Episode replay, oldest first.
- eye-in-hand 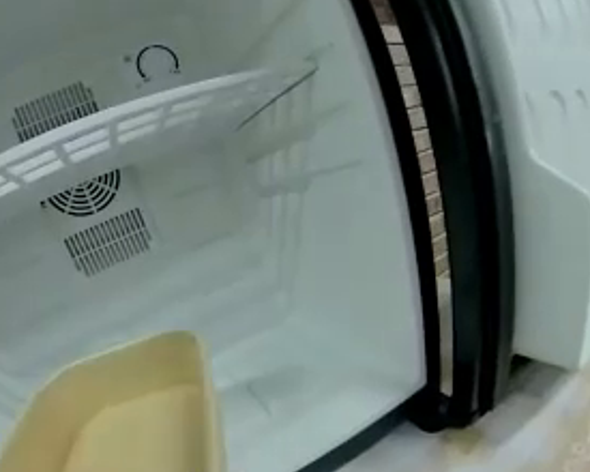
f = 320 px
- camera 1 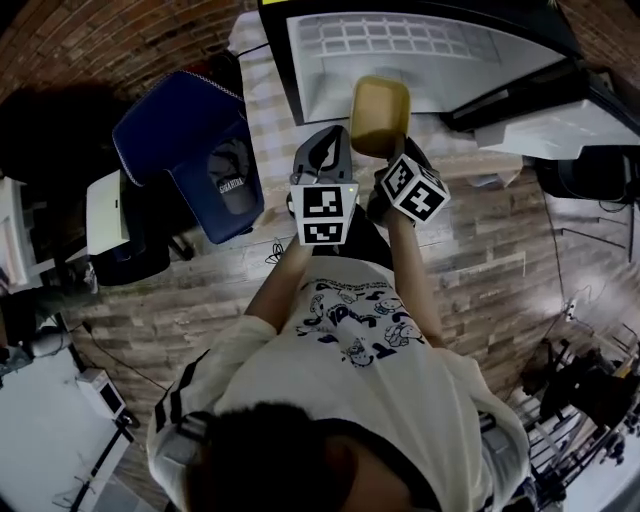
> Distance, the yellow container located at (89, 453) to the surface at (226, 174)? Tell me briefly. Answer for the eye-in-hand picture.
320 millimetres or so.
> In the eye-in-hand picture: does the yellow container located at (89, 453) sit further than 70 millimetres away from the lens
yes
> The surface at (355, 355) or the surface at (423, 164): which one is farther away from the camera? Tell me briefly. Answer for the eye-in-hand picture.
The surface at (355, 355).
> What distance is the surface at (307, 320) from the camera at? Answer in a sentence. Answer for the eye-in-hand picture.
It's 397 millimetres away.
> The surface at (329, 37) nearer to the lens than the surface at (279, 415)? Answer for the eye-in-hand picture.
yes
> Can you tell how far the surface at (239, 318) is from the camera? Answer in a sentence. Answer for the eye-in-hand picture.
The depth is 396 millimetres.
